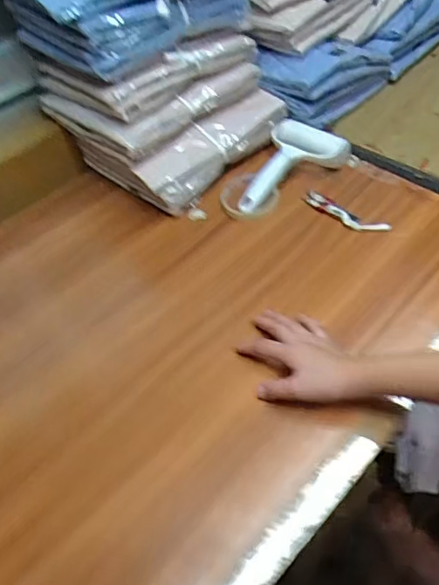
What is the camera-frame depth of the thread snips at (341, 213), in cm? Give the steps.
Opposite edges: (306, 195), (389, 231)
Real size parallel to the image plane ≈ 12.5 cm
Size in the image = √((389 − 306)² + (231 − 195)²) = 90 px
Focal length ≈ 510 px
Depth = focal length × real size ÷ size in the image = 510 × 12.5 ÷ 90 = 70.8 cm
